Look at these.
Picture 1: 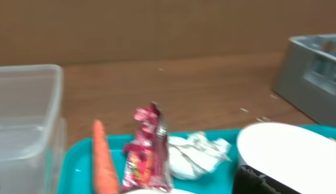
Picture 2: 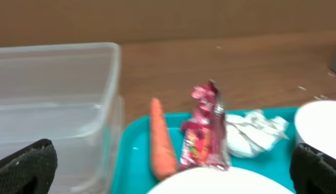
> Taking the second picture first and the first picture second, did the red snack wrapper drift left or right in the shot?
left
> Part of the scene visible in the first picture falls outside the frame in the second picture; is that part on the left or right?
right
